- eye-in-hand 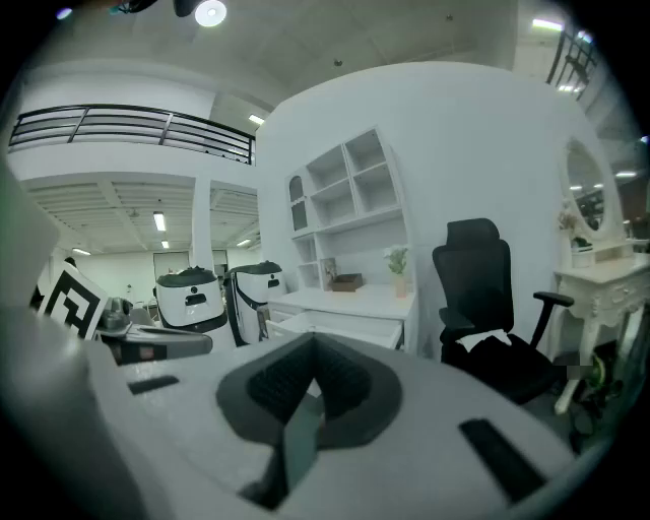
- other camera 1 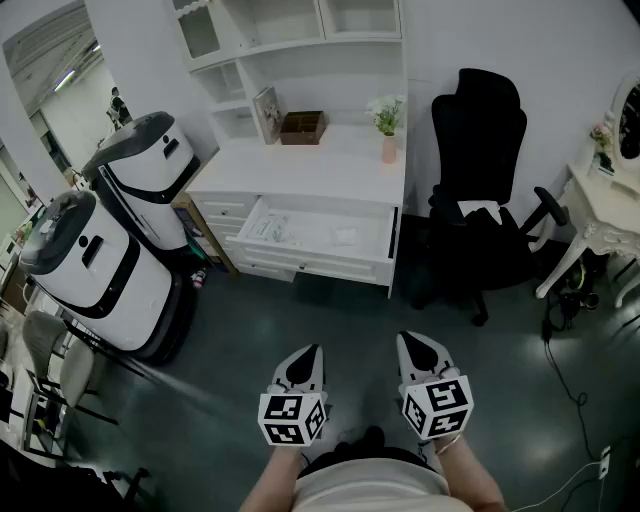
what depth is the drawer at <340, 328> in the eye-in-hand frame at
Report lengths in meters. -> 0.80 metres
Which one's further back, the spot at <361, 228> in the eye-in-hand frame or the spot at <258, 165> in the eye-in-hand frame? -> the spot at <258, 165> in the eye-in-hand frame
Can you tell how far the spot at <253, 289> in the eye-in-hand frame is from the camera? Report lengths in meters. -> 1.44 metres
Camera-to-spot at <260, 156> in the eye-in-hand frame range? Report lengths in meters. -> 2.21 metres
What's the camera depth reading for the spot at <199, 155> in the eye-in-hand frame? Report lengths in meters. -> 1.56 metres
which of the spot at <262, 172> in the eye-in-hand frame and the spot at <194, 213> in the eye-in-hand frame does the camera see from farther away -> the spot at <262, 172> in the eye-in-hand frame
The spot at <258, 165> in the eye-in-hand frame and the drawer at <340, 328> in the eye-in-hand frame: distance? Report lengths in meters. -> 2.70 metres
